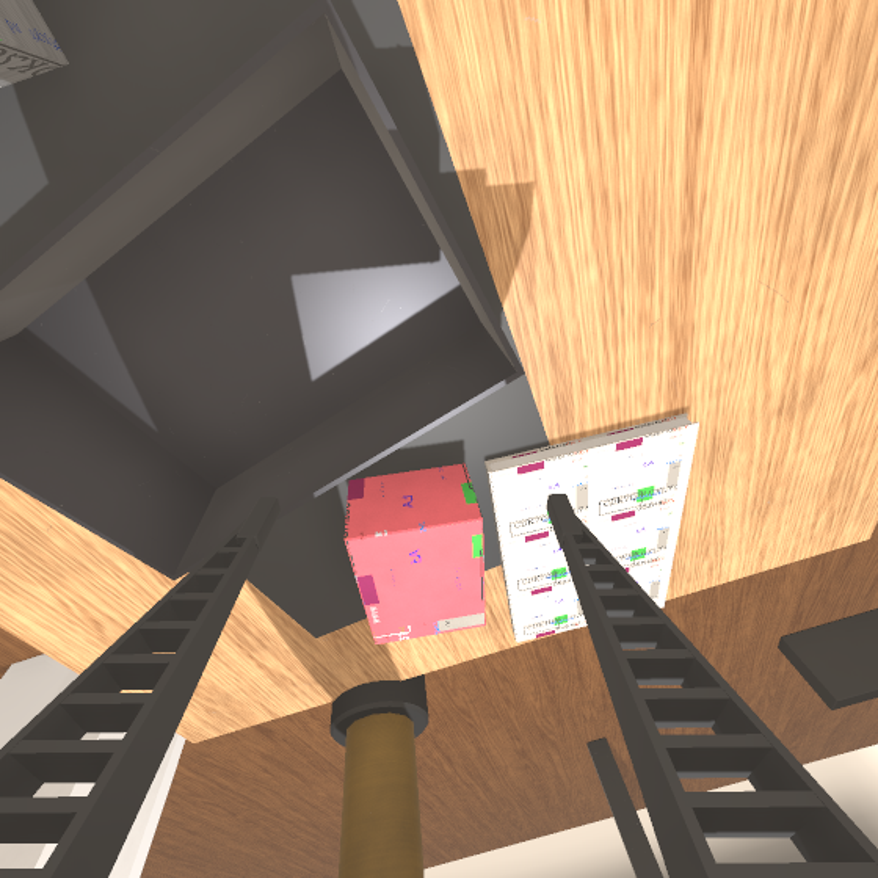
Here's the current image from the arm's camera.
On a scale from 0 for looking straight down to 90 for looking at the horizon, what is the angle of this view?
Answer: Approx. 34°
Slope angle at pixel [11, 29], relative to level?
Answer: Approx. 90°
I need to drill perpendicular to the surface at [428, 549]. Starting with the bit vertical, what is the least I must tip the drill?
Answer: Approx. 0°
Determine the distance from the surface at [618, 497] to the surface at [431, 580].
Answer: Approx. 5.2 inches
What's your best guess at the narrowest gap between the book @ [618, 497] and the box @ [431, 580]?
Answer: Approx. 0.5 inches
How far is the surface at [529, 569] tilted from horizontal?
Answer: Approx. 0°
